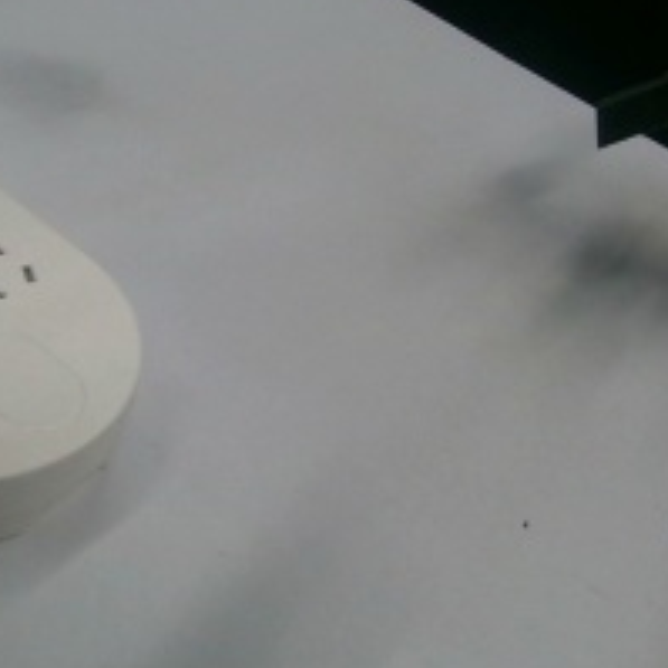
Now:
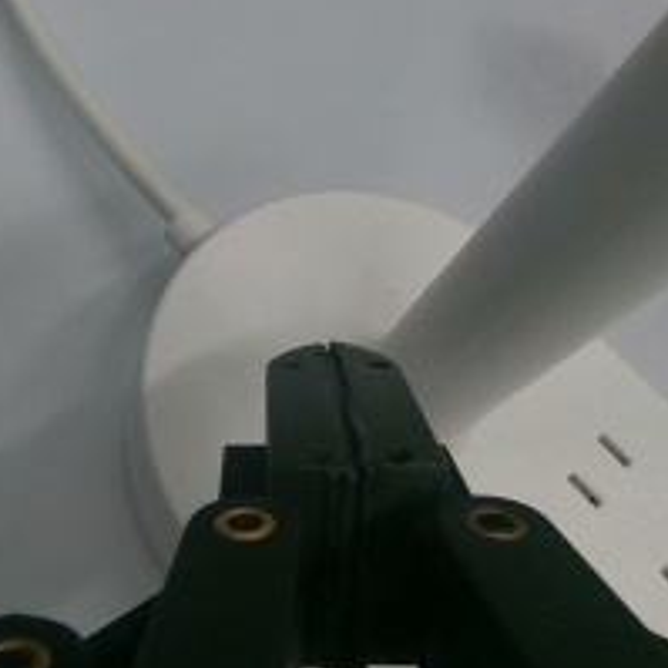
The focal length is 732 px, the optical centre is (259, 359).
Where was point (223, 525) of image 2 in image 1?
on the gripper
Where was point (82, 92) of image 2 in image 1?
out of view
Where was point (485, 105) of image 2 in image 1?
out of view
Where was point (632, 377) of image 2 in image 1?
out of view
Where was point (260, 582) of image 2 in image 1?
on the gripper
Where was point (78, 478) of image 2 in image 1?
out of view
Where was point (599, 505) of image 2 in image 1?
out of view
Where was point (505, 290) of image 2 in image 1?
out of view
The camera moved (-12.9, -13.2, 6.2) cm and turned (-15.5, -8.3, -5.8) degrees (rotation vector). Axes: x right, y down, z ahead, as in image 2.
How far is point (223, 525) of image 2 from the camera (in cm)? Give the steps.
Same point in image 1: it moves with the camera, so can't triangulate
Estimated depth ~ 7.0 cm
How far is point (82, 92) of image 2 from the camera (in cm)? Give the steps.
Same point in image 1: out of view, so can't triangulate
Estimated depth ~ 17.7 cm
